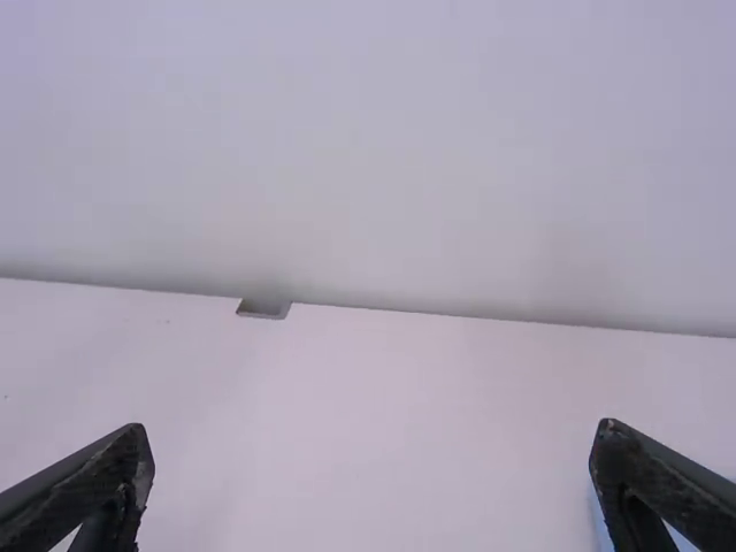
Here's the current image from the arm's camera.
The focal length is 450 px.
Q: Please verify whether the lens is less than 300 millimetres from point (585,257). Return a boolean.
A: false
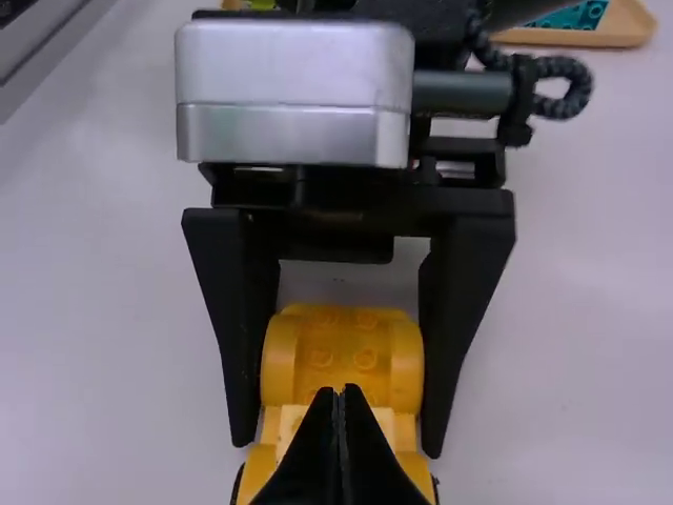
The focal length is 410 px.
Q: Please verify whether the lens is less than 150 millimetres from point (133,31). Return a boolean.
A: false
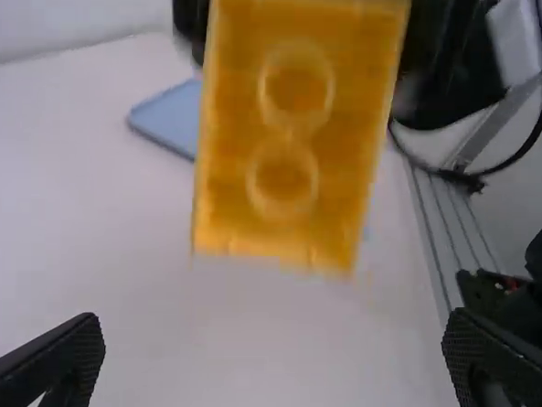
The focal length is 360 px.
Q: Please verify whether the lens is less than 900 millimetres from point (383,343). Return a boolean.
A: true
